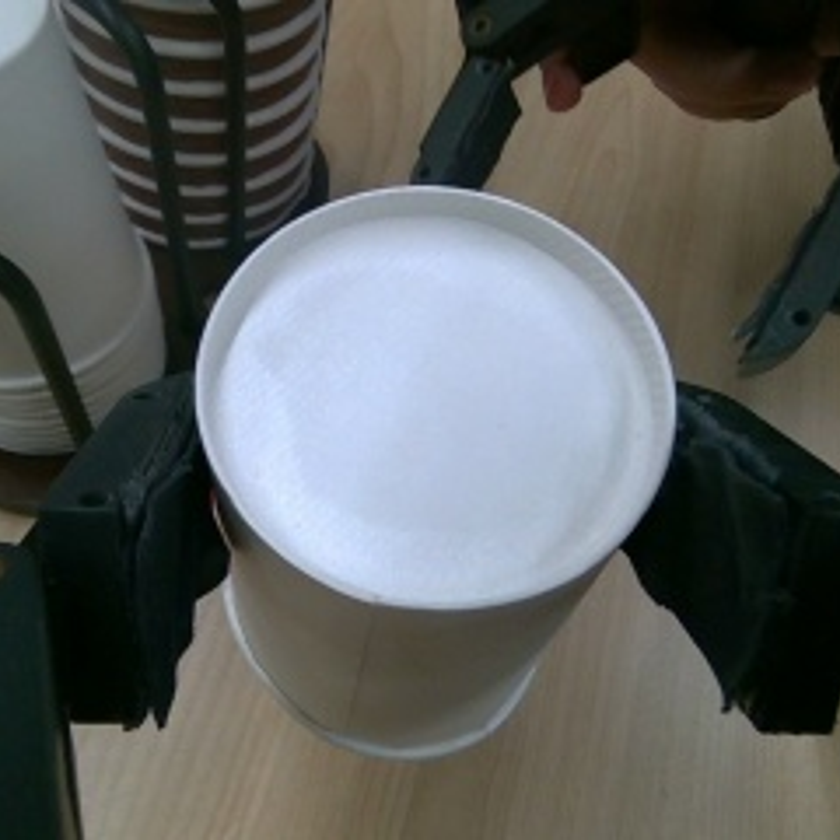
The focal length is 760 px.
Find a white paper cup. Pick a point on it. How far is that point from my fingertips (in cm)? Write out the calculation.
Where the fingertips would meet: at (407, 470), depth ≈ 11.4 cm
White paper cup: at (432, 376), depth ≈ 8.8 cm
Ahead = object depth − fingertip depth = 8.8 − 11.4 = -2.6 cm
Right of the fingertips ≈ 0.1 cm
Down from the fingertips ≈ -1.3 cm
Straight-line distance = √(ahead² + right² + down²) = √((-2.6)² + 0.1² + (-1.3)²) = 2.9 cm
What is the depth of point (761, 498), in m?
0.077
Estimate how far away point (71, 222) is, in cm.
18.6
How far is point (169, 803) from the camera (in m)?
0.216
